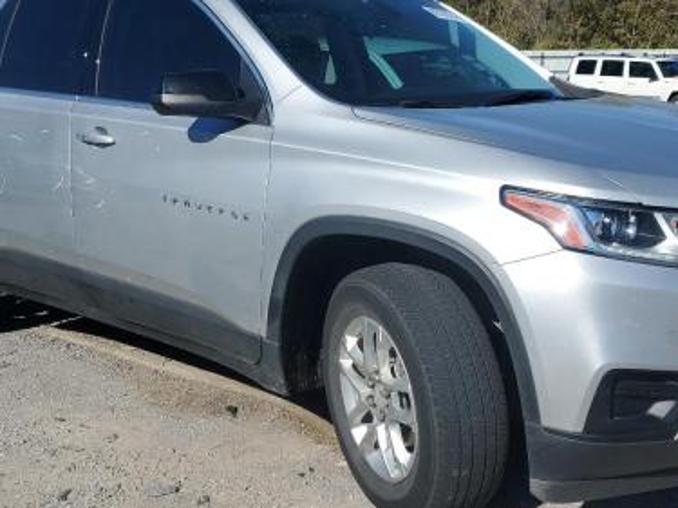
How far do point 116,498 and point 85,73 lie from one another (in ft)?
6.29

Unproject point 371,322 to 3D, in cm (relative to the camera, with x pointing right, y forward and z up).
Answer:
(11, 345, -23)

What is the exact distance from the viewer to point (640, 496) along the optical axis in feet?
12.1

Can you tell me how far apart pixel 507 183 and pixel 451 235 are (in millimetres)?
233

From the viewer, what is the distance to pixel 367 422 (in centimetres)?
361

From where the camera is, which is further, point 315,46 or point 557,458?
point 315,46

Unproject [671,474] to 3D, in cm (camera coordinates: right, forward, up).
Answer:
(100, 309, -66)

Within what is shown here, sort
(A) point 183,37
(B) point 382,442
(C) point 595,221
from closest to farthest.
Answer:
(C) point 595,221, (B) point 382,442, (A) point 183,37

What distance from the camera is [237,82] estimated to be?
3919 millimetres

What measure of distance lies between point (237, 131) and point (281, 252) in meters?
0.52

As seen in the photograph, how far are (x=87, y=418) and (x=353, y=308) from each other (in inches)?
65.0

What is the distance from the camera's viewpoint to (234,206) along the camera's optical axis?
380cm

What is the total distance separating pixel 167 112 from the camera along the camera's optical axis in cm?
382

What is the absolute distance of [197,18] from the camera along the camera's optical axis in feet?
13.7

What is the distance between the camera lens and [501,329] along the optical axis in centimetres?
308

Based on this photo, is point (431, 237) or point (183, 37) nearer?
point (431, 237)

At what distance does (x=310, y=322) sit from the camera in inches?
150

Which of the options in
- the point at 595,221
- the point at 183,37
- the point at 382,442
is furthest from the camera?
the point at 183,37

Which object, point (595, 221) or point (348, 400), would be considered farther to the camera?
point (348, 400)

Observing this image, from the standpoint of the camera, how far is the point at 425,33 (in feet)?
14.5

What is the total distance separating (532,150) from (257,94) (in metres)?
1.17

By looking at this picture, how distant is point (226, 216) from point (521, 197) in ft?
4.17

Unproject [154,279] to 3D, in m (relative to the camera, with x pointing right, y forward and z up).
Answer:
(-0.75, 4.20, -0.10)
